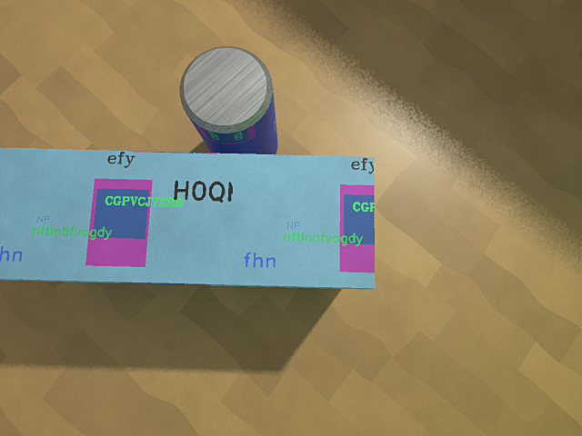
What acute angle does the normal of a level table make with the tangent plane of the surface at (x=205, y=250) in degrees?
around 90°
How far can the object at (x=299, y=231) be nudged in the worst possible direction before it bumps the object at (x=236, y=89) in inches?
around 0.6 in
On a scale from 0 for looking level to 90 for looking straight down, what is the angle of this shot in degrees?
around 81°
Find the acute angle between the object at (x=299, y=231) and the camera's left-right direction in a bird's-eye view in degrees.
around 1°
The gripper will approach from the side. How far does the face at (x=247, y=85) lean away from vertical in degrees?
around 90°
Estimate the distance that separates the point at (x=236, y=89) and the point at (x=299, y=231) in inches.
around 4.3 in
